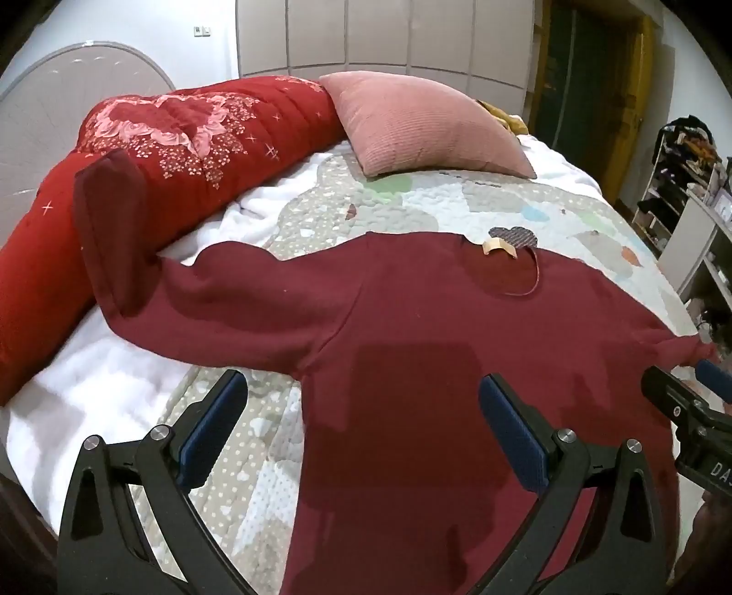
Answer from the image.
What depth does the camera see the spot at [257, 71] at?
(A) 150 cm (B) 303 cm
A
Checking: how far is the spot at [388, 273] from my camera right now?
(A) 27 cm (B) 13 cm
A
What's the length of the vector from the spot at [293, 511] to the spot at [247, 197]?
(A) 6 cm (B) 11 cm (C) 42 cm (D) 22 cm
C
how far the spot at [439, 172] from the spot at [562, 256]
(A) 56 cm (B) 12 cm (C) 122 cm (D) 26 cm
D
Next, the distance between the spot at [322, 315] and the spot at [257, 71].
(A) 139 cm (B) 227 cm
B
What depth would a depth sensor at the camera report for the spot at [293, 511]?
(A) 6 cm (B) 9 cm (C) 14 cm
C
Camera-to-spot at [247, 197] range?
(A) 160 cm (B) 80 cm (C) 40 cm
C
